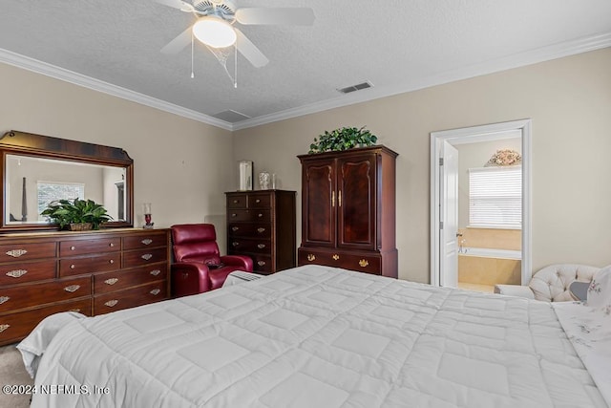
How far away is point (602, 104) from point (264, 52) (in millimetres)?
3112

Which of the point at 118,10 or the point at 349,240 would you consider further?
the point at 349,240

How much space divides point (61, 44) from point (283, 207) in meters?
2.91

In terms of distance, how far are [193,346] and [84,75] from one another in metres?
3.63

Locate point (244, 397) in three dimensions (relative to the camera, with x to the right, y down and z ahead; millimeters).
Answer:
(-166, 529, 811)

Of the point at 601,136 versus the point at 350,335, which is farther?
the point at 601,136

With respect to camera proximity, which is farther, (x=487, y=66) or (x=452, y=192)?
(x=452, y=192)

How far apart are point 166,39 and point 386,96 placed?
2523 mm

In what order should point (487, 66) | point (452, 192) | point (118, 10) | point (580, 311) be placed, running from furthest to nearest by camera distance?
point (452, 192) > point (487, 66) > point (118, 10) > point (580, 311)

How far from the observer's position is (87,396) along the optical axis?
3.40 ft

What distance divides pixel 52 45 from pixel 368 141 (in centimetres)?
326

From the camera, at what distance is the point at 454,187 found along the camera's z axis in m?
3.92

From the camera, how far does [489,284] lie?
4695 mm

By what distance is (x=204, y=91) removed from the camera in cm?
377

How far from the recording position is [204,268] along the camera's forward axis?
11.5 ft

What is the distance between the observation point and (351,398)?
806 millimetres

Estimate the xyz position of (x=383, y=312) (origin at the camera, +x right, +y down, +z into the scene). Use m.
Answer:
(0.39, 0.54, 1.47)

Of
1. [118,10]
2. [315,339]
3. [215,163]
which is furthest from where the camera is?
[215,163]

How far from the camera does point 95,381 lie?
103 centimetres

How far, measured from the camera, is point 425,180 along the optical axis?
3.52 meters

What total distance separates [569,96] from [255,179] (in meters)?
4.02

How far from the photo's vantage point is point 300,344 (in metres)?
1.13

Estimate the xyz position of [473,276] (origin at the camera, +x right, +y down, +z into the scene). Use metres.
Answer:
(2.74, 1.19, 4.84)
